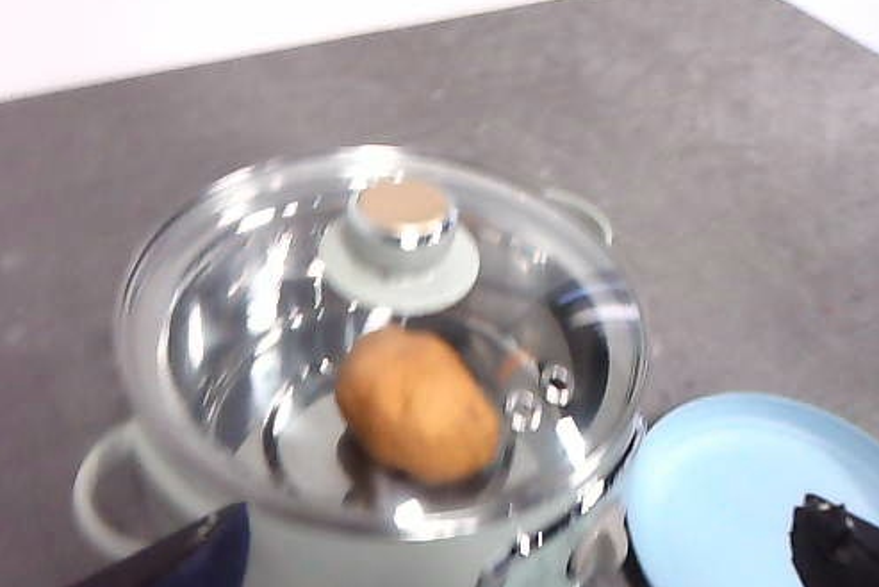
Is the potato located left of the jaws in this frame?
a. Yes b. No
a
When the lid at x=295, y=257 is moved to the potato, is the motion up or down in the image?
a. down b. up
a
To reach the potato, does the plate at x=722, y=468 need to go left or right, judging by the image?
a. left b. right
a
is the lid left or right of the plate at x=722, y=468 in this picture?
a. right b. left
b
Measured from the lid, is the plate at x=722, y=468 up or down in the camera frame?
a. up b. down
b
